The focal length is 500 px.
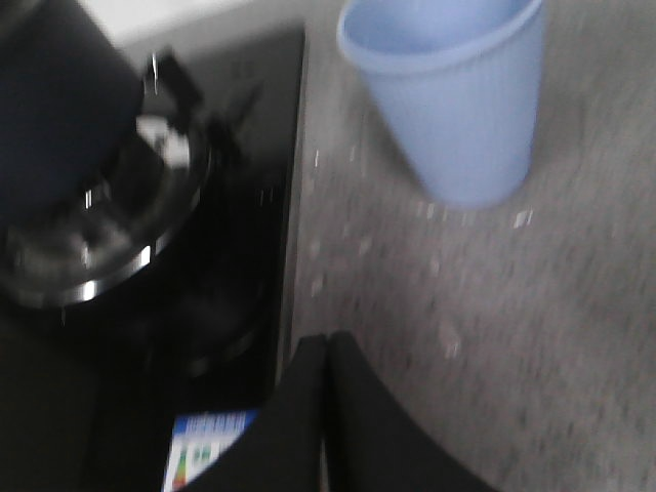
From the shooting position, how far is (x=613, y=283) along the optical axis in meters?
0.227

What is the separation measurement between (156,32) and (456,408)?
0.490 m

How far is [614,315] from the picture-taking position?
0.718ft

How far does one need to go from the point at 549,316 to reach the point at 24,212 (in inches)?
10.31

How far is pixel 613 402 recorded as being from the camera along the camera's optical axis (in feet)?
0.658

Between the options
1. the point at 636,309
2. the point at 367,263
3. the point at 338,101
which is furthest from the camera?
the point at 338,101

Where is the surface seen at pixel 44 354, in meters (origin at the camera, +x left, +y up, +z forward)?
(0.170, -0.073, 0.309)

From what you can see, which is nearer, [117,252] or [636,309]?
[636,309]

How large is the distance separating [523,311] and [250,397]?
134 mm

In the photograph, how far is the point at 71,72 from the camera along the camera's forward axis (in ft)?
0.816

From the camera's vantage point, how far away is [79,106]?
0.833 ft

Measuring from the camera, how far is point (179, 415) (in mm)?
250

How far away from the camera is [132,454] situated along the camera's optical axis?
245mm

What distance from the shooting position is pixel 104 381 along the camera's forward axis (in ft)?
0.915

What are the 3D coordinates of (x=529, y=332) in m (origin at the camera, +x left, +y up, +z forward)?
(-0.091, -0.044, 0.226)

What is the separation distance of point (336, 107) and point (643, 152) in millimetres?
192

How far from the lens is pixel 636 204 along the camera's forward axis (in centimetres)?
24.4

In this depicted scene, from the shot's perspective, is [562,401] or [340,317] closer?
[562,401]

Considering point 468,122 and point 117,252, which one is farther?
point 117,252

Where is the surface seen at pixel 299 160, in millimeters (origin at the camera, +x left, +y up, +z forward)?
(17, 50, 343)

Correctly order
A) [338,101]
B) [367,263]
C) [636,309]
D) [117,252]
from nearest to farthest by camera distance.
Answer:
[636,309], [367,263], [117,252], [338,101]

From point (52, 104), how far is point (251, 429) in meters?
0.227

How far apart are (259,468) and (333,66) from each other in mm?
370
